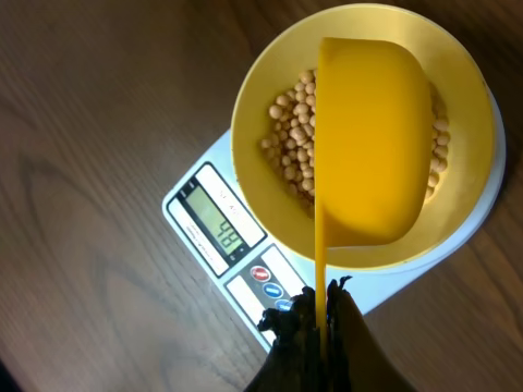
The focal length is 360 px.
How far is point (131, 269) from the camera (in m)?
0.29
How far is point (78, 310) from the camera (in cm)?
31.0
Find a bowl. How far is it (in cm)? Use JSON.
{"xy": [357, 21], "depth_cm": 15.8}
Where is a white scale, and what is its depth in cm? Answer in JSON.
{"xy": [258, 273], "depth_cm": 24.5}
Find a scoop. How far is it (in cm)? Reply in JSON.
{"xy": [373, 157], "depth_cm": 8.6}
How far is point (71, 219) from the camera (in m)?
0.30
